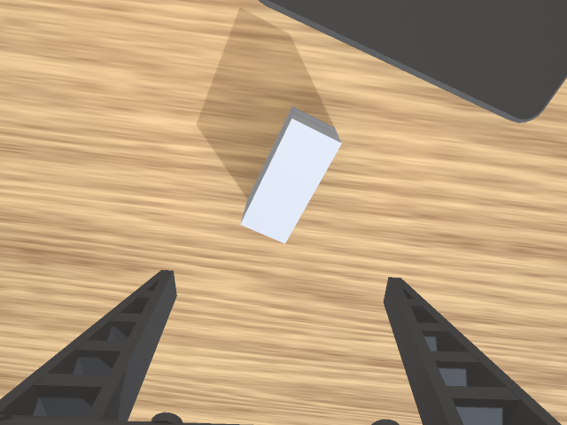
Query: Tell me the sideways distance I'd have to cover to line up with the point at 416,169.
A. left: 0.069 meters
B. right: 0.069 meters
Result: B. right: 0.069 meters
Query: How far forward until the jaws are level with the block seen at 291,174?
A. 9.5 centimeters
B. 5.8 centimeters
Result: B. 5.8 centimeters
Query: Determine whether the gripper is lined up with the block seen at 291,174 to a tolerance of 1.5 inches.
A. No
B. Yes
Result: B. Yes
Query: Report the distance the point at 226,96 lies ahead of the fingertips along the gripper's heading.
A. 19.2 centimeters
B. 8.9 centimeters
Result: B. 8.9 centimeters
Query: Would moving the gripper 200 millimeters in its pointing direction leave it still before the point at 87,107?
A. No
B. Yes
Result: A. No
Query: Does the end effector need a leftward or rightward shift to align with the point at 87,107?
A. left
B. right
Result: A. left
